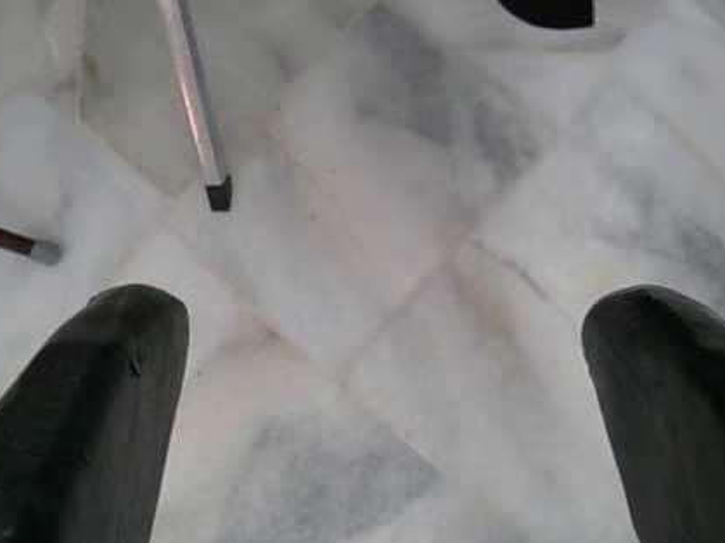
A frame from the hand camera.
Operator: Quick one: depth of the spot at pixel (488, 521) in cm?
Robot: 65.7cm
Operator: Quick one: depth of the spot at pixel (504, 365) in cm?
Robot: 69.7cm
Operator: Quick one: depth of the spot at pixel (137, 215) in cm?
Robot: 78.7cm
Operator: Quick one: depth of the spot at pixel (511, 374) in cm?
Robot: 69.5cm
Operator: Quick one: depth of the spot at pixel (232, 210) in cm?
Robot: 77.4cm
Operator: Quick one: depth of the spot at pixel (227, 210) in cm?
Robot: 77.4cm
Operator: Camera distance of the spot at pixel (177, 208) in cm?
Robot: 78.3cm
